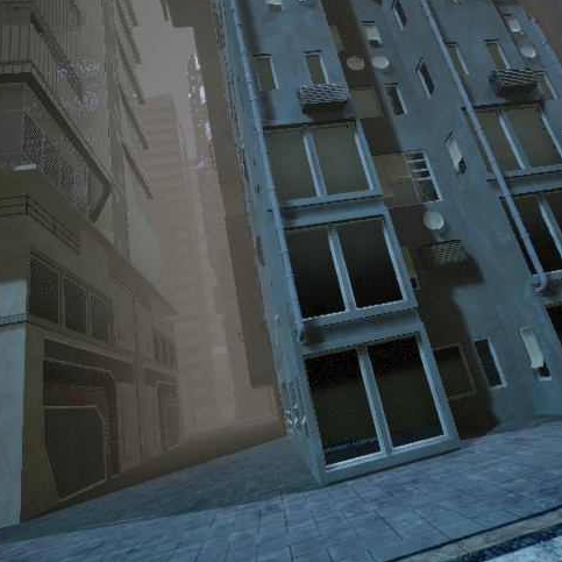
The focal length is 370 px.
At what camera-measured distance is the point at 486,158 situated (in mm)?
10043

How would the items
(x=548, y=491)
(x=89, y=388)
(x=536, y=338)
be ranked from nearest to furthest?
(x=548, y=491)
(x=536, y=338)
(x=89, y=388)

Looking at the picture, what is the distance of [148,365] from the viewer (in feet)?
88.5

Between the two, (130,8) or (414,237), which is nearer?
(414,237)

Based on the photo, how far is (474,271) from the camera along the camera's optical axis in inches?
411

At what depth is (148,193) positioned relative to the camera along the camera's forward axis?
1483 inches

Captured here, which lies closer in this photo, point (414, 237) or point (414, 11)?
point (414, 237)

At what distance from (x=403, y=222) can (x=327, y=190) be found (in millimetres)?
2850

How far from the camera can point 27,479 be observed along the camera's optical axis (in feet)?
40.6

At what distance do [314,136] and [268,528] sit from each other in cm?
885

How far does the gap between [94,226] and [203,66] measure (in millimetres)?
19457

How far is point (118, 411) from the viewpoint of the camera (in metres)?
20.4

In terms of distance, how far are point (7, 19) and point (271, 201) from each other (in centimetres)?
1878

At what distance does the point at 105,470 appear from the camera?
1782 cm

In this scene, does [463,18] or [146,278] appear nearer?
[463,18]

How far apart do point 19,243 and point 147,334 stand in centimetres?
1453

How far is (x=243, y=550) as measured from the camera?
5.11 meters

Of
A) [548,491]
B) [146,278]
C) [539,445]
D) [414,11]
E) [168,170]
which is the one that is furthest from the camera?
[168,170]

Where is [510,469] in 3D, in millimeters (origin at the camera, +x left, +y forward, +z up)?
(-3563, 5609, -2906)

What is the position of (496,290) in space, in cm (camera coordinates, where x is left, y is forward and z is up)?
(-606, 1000, -24)

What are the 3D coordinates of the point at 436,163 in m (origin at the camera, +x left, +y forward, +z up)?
(-5.07, 11.54, 3.82)

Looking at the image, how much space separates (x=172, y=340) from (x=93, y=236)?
17453 millimetres

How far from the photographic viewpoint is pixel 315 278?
8783 mm
